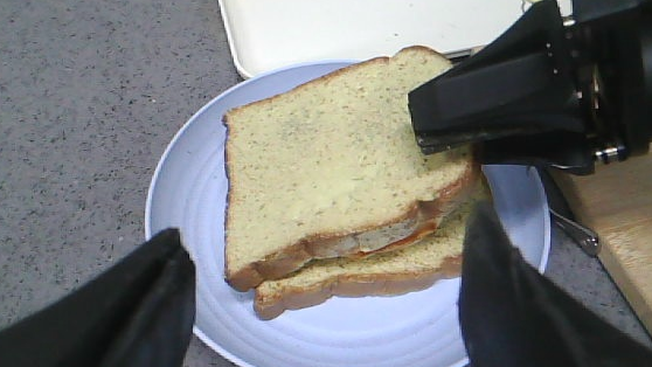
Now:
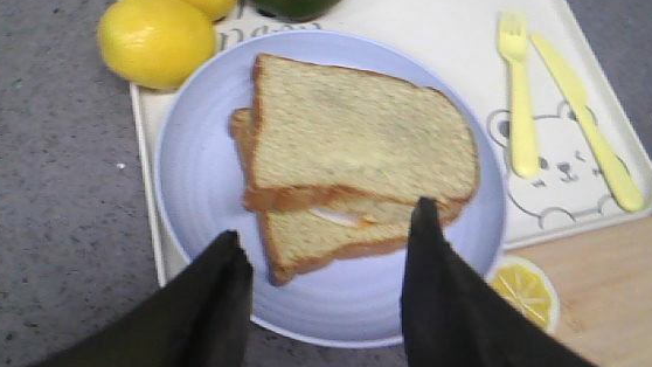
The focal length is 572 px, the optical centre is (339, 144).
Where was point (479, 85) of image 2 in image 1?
out of view
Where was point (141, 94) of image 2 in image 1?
out of view
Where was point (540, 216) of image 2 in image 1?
hidden
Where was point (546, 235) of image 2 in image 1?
hidden
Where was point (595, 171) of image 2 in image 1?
out of view
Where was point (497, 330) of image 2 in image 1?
on the gripper
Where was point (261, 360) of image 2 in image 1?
hidden
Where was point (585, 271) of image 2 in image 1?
hidden
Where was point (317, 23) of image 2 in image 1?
out of view
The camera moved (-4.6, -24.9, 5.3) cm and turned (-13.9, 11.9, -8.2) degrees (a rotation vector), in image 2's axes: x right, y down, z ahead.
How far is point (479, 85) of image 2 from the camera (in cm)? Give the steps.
Same point in image 1: out of view, so can't triangulate
Depth by eye ≈ 46.5 cm
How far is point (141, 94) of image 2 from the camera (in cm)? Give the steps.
Same point in image 1: out of view, so can't triangulate
Depth by eye ≈ 38.2 cm
